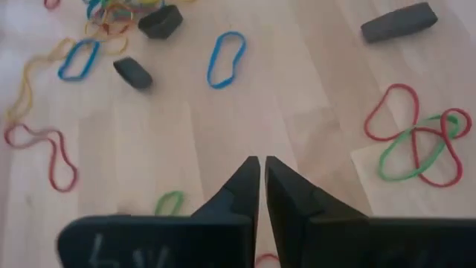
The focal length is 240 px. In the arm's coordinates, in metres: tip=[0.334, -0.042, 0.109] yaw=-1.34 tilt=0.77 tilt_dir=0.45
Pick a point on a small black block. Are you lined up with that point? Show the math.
Small black block: pixel (159, 23)
Going straight down, the gripper lands at: (277, 203)
Gap right in the image ≈ -0.125 m
Gap up in the image ≈ 0.205 m
Image right, in the arm's axes = (cos(yaw), sin(yaw)) = (cos(-1.34), sin(-1.34)) = (0.229, -0.973)
Image up, in the arm's axes = (-sin(yaw), cos(yaw)) = (0.973, 0.229)
Move = gap right × image right + gap up × image up = -0.125 × (0.229, -0.973) + 0.205 × (0.973, 0.229) = (0.171, 0.169) m
Target = tip + move = (0.334, -0.042) + (0.171, 0.169) = (0.505, 0.127) m
Distance to move = √(0.171² + 0.169²) = 0.240 m
Lined up (within 0.02 m)? 0.240 ≥ 0.02, so no
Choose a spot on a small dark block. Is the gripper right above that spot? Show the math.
Small dark block: pixel (402, 22)
Going straight down, the gripper lands at: (277, 203)
Gap right in the image ≈ 0.128 m
Gap up in the image ≈ 0.157 m
Image right, in the arm's axes = (cos(yaw), sin(yaw)) = (cos(-1.34), sin(-1.34)) = (0.229, -0.973)
Image up, in the arm's axes = (-sin(yaw), cos(yaw)) = (0.973, 0.229)
Move = gap right × image right + gap up × image up = 0.128 × (0.229, -0.973) + 0.157 × (0.973, 0.229) = (0.182, -0.089) m
Target = tip + move = (0.334, -0.042) + (0.182, -0.089) = (0.516, -0.131) m
Distance to move = √(0.182² + (-0.089)²) = 0.203 m
Lined up (within 0.02 m)? 0.203 ≥ 0.02, so no
